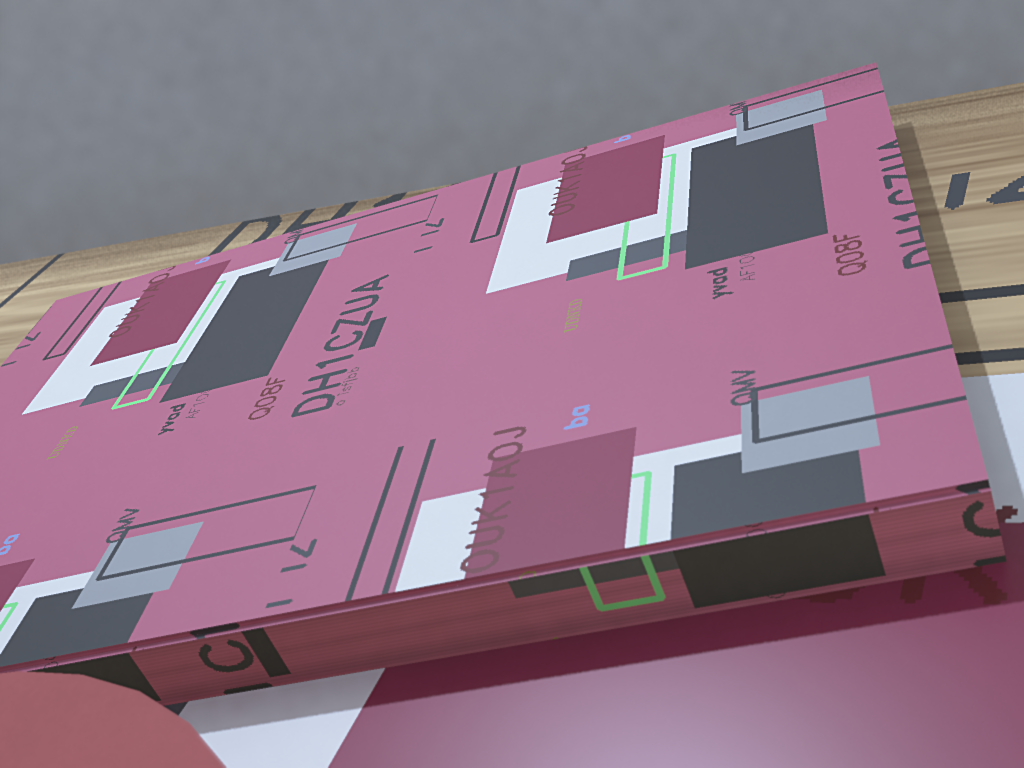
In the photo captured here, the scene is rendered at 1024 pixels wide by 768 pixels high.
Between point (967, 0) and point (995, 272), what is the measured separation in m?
0.305

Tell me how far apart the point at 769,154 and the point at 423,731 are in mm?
135

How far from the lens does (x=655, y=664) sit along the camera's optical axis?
0.167m

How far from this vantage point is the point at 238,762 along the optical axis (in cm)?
18.0

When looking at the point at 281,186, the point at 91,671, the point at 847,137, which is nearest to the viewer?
the point at 91,671

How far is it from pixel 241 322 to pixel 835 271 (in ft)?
0.425

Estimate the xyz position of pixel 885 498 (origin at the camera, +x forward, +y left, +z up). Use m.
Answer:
(0.158, -0.045, -0.014)

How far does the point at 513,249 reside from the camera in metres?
0.258

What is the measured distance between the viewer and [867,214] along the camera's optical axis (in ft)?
0.716

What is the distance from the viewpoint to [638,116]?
556 millimetres

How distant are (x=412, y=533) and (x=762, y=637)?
0.174ft

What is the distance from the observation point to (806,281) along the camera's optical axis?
207 millimetres

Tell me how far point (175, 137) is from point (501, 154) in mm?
180

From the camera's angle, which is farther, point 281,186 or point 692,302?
point 281,186

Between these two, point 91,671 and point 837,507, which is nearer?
point 837,507

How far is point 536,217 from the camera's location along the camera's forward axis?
267mm

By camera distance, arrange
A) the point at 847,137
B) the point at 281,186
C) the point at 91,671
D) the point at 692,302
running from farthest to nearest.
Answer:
the point at 281,186 → the point at 847,137 → the point at 692,302 → the point at 91,671

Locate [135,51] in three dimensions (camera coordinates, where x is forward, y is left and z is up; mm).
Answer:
(637, 184, 163)

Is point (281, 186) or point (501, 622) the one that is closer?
point (501, 622)

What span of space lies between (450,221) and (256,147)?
0.390m

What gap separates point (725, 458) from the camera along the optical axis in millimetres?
176

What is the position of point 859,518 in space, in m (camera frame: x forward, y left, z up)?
(0.159, -0.043, -0.016)

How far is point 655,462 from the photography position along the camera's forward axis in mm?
181
